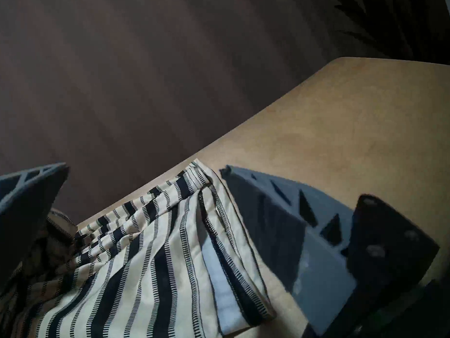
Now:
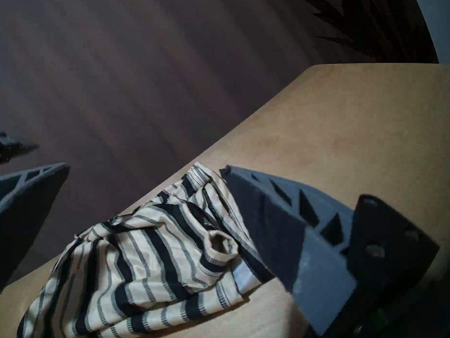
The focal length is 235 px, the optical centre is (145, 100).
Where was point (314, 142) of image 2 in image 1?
[340, 146]
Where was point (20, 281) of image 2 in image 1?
hidden
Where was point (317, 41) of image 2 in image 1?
[335, 35]
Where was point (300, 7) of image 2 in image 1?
out of view
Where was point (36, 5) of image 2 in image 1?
out of view
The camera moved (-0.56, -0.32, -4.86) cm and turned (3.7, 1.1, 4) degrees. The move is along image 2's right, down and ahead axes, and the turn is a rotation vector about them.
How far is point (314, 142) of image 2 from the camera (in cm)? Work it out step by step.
Match in image 1: (340, 146)
Lens distortion: too large to triangulate
Depth by eye ~ 27.1 cm
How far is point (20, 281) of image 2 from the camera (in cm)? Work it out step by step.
Match in image 1: hidden, so can't triangulate
Depth by eye ~ 50.4 cm
